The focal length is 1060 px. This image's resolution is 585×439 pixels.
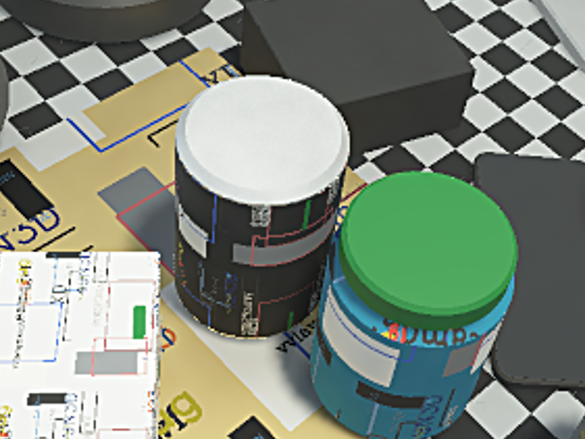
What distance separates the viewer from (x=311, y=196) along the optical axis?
437 mm

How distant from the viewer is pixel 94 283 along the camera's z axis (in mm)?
435

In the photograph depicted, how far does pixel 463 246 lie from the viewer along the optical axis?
42.5 centimetres

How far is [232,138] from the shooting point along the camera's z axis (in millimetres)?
447

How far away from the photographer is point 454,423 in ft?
1.631
